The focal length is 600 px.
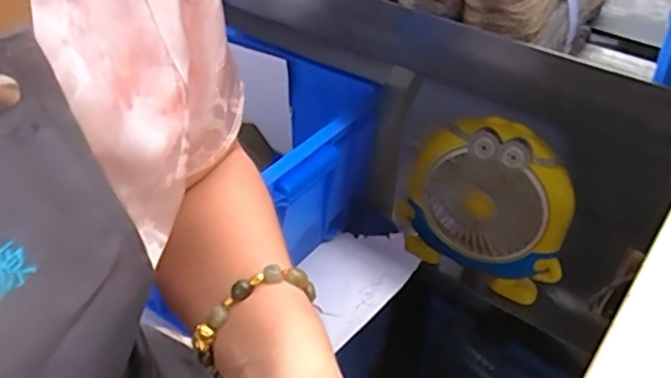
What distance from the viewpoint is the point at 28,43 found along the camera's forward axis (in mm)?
191

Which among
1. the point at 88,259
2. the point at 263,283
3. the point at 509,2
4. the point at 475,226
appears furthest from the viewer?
the point at 475,226

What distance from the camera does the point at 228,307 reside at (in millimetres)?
320

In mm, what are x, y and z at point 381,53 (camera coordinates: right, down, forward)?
(55, -164, 729)

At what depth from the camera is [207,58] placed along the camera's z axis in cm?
29.1

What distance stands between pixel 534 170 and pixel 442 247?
0.206m

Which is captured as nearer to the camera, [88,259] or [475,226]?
[88,259]

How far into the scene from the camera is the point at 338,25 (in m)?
0.743

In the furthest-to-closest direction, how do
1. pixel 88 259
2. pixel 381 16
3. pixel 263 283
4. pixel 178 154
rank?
pixel 381 16, pixel 263 283, pixel 178 154, pixel 88 259

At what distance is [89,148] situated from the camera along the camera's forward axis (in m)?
0.231

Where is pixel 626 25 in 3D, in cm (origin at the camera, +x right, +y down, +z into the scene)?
(32.4, -18.2, 67.0)

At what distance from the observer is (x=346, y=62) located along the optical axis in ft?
2.567

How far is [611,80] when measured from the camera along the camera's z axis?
533 millimetres

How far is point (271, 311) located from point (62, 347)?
0.100 meters

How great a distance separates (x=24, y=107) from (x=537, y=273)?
2.653 ft

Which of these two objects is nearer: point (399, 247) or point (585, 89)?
point (585, 89)

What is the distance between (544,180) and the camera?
0.814 meters

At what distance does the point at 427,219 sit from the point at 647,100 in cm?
45.9

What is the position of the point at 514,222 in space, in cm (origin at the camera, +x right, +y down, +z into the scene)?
(25.5, 4.7, 85.7)

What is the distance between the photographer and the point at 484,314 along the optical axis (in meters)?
0.951

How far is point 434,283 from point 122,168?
2.658 ft

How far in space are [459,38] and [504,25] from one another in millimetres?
59
